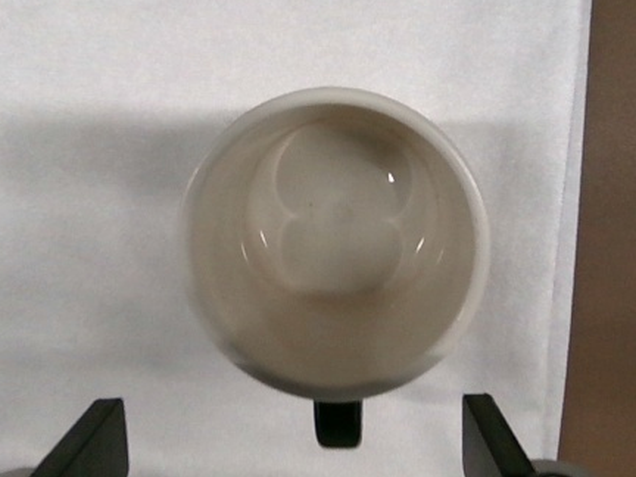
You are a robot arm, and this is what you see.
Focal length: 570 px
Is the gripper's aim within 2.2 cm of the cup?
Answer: no
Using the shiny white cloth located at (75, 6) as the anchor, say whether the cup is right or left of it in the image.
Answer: right
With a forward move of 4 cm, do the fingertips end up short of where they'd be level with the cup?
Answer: yes
